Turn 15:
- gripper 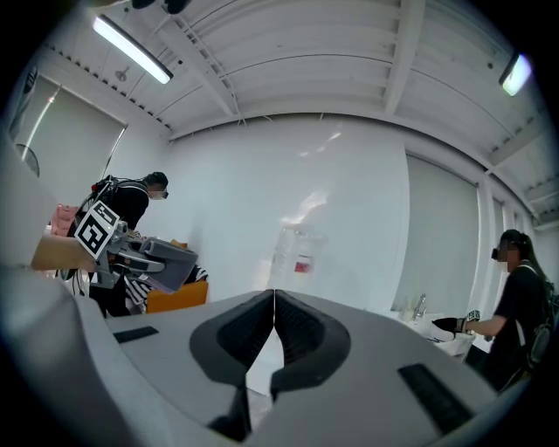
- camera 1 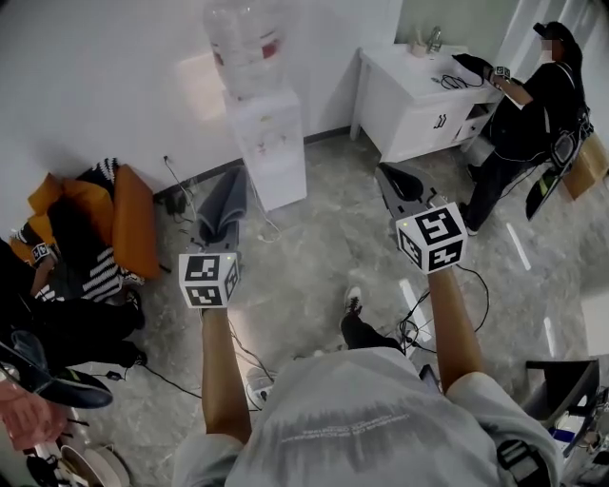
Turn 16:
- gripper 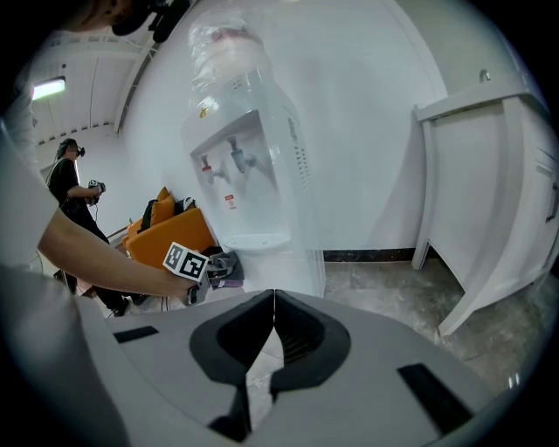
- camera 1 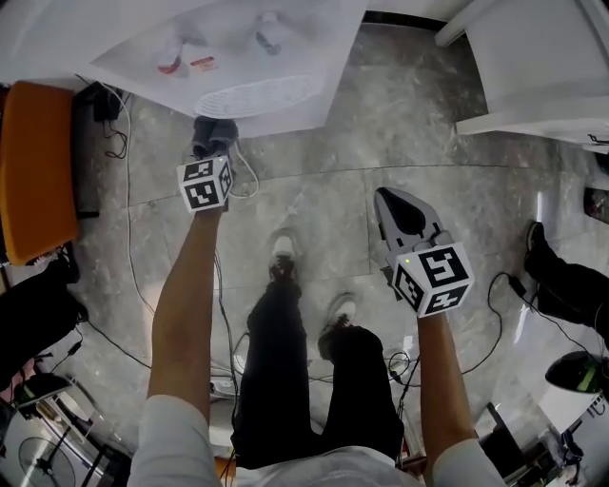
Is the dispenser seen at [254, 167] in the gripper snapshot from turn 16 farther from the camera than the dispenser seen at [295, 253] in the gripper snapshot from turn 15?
No.

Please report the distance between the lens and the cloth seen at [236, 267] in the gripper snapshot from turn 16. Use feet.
1.4 ft.

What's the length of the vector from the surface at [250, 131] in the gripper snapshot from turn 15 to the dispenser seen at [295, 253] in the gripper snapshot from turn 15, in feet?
5.7 ft.

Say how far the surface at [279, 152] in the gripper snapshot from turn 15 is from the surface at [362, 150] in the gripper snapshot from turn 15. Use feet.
2.9 ft.

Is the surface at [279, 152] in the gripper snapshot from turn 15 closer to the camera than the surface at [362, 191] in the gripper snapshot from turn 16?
No.

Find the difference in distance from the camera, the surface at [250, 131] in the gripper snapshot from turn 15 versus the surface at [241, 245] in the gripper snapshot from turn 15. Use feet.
0.9 ft.

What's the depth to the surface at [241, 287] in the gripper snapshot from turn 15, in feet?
4.0 ft.

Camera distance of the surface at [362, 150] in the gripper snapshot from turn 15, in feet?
3.7 ft.

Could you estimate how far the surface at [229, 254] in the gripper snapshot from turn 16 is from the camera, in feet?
1.3 ft.

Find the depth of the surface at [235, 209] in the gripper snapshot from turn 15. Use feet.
4.5 ft.

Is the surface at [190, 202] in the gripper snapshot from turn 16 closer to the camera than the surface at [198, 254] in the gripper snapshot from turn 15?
Yes.

